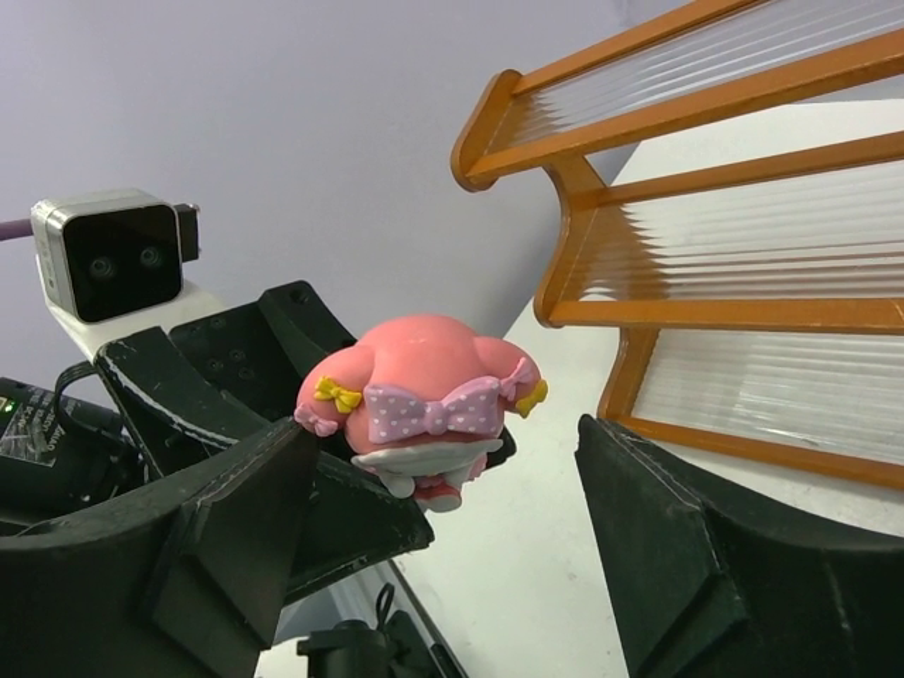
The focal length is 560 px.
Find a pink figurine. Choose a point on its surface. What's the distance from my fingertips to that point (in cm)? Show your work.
Where the fingertips would meet: at (438, 407), depth ≈ 14.9 cm
Pink figurine: at (421, 394), depth ≈ 12.1 cm
Ahead = object depth - fingertip depth = 12.1 - 14.9 = -2.8 cm
Right of the fingertips ≈ -0.3 cm
Down from the fingertips ≈ -0.6 cm
Straight-line distance = sqrt(ahead^2 + right^2 + down^2) = sqrt((-2.8)^2 + (-0.3)^2 + (-0.6)^2) = 2.9 cm
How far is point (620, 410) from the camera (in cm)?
54.3
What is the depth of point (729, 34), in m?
0.316
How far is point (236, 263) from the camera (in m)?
0.612
